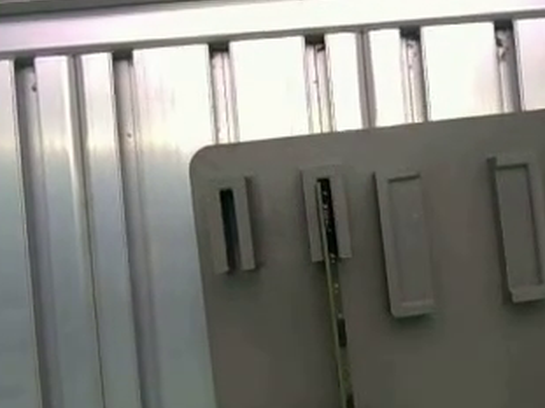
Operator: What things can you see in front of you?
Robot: I can see a grey plate with raised rectangular frames, a thin strip sitting in one of its slots, and a shiny grooved metal surface.
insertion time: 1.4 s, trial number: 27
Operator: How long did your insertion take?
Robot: The insertion took 1.4 s.
Operator: distance from camera to the surface at <305, 114>?
Robot: Approx. 28.7 cm.
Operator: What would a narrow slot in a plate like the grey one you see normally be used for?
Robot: Holding a thin part in place
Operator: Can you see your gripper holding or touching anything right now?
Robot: No, no gripper is visible.
Operator: How far is the surface at <23, 193> to the grey fixture plate at pixel <479, 370>?
Robot: Approx. 19.8 cm.
